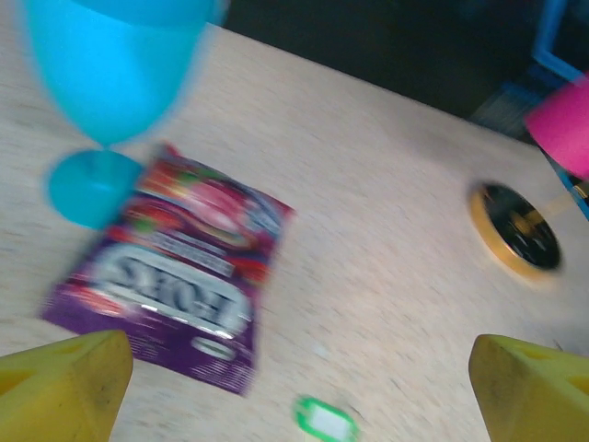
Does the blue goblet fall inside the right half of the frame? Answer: no
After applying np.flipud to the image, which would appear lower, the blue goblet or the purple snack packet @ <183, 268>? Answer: the blue goblet
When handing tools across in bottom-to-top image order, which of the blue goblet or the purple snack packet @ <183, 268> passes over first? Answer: the purple snack packet
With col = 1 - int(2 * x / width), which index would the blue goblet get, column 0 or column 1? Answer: column 1
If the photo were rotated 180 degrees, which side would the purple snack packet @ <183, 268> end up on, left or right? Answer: right
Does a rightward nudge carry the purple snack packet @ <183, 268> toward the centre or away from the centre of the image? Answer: toward the centre
